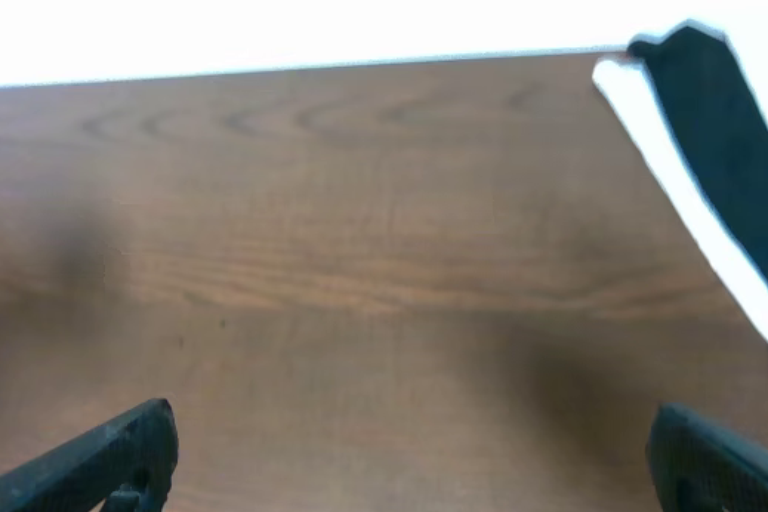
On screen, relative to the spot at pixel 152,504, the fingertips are higher.
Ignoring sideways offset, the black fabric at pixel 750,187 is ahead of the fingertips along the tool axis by 313 mm.
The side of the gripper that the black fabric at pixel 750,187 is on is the right.
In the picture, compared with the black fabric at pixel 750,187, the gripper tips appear lower.
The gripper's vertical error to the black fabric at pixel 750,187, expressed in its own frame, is 34 mm down.
